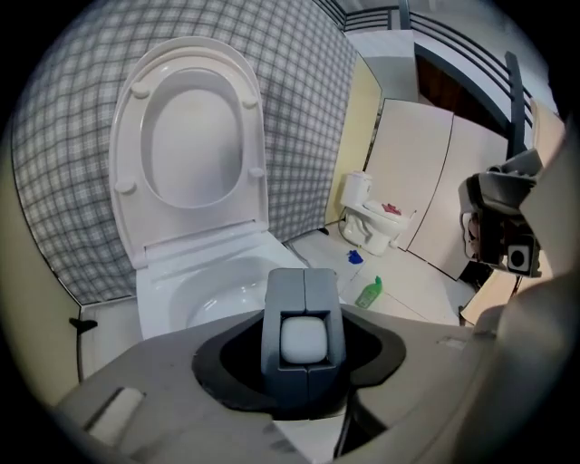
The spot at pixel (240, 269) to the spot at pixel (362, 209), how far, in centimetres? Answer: About 112.1 cm.
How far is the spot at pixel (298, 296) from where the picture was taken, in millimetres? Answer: Close to 81 mm.
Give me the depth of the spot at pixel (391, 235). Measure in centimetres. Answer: Roughly 108.4 cm from the viewpoint.
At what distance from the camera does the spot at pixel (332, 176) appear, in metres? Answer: I'd say 1.092 m.
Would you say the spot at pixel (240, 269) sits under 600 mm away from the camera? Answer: Yes.
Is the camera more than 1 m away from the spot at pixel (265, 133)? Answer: No.
